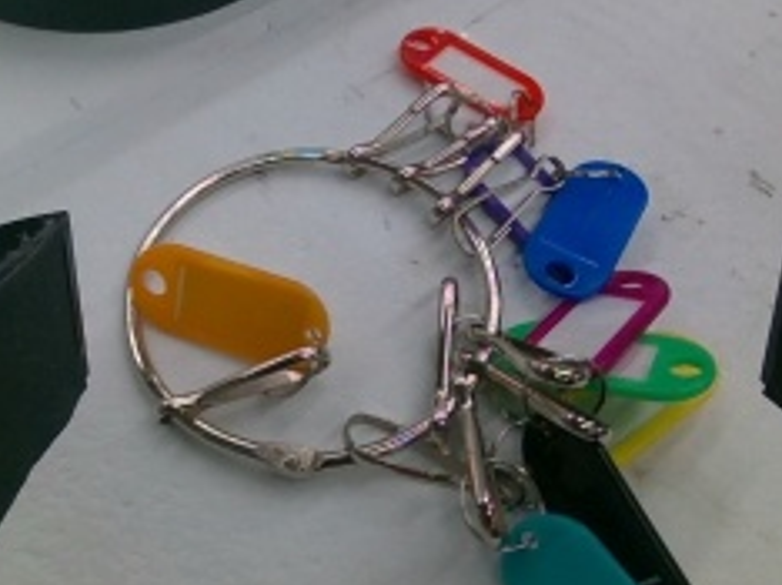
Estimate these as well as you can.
How wide does the blue tag at (593,212) measure (inches)? Just the number. 0.8
Length of the straight line joining the blue tag at (593,212) and the orange tag at (225,305) (inches)? Just the number. 3.8
Tell me the distance from the camera to the blue tag at (593,212). Measure in inches. Just the number. 7.5
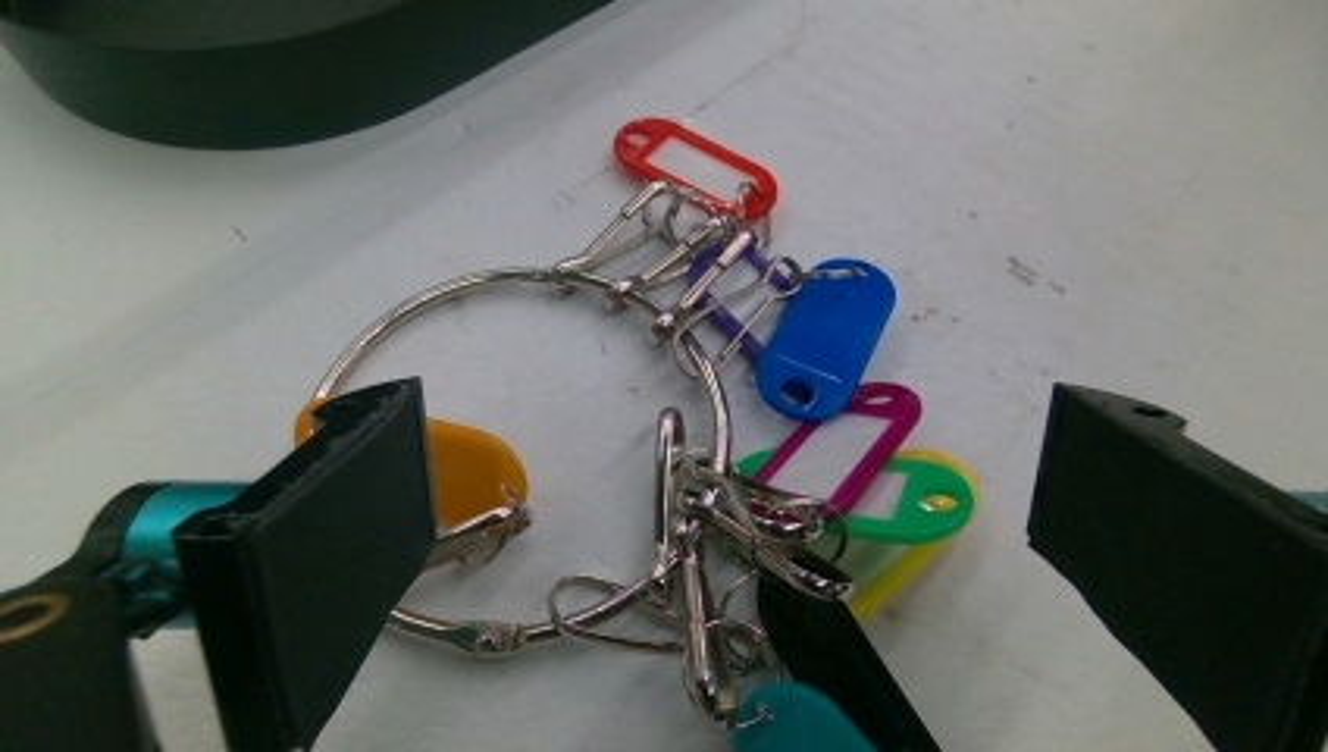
Tell me the distance from the camera to the blue tag at (837,314). Measure in inches. Just the number. 6.2
